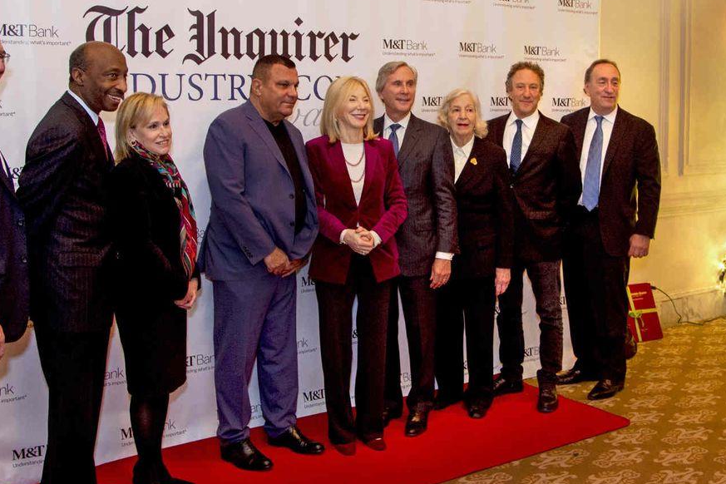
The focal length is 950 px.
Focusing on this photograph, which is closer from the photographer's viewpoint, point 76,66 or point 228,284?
point 76,66

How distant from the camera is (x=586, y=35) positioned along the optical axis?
575 cm

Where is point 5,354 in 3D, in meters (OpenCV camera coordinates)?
(-1.47, 0.46, 4.01)

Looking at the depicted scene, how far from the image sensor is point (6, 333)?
10.4ft

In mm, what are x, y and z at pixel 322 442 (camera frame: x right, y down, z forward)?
(-188, 932, 4457)

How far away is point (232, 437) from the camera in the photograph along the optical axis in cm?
425

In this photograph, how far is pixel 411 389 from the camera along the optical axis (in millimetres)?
4786

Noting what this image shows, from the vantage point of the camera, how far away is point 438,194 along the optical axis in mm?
4556

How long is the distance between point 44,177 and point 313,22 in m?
1.86

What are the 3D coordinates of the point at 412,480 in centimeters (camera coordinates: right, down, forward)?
(21, 100, 403)

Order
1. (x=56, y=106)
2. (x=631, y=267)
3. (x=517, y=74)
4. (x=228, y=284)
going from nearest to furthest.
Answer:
(x=56, y=106), (x=228, y=284), (x=517, y=74), (x=631, y=267)

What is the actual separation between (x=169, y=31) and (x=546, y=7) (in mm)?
2356

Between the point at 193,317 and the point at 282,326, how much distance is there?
44 centimetres

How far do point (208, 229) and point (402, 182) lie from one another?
0.95m

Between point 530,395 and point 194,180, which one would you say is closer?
point 194,180

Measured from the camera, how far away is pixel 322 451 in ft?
14.2

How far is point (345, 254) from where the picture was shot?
4259 millimetres

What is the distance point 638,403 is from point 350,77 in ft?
7.83

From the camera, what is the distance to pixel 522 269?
5.00 m

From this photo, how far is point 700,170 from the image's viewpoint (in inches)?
284

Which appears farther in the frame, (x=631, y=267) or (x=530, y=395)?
(x=631, y=267)

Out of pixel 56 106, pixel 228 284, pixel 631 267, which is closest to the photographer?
pixel 56 106

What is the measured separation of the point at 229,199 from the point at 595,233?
2.21 meters
